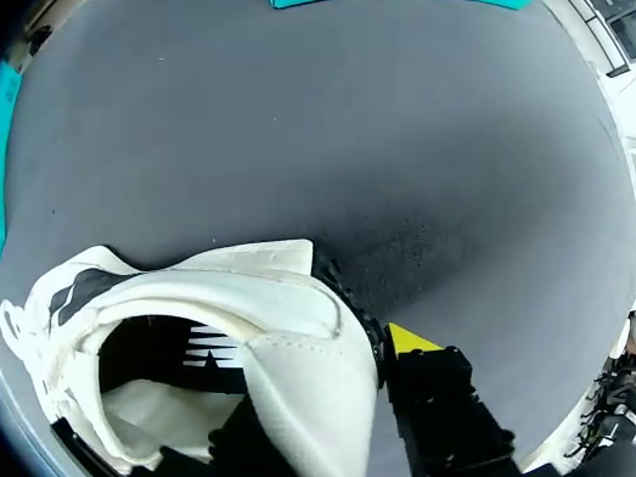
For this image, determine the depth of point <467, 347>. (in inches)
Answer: 6.5 inches
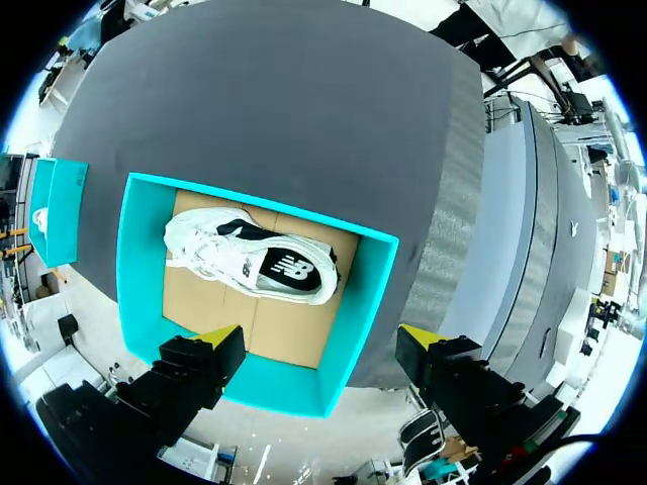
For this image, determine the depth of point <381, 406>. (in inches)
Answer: 52.4 inches
